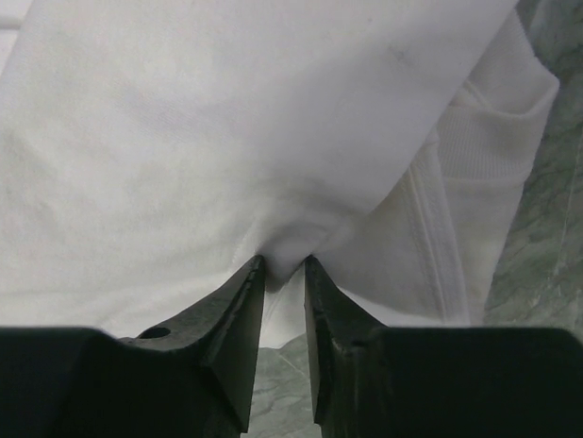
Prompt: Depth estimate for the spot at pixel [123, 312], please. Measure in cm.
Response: Approximately 16.4 centimeters.

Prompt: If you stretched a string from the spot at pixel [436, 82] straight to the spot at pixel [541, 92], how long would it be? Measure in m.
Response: I get 0.033 meters.

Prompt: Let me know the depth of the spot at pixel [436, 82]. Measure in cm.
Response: About 10.7 centimeters.

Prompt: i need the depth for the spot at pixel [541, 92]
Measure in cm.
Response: 10.9 centimeters from the camera.

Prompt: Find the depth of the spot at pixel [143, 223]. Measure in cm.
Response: About 13.6 centimeters from the camera.

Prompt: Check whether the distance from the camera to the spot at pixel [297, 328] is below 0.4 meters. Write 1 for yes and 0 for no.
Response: 1

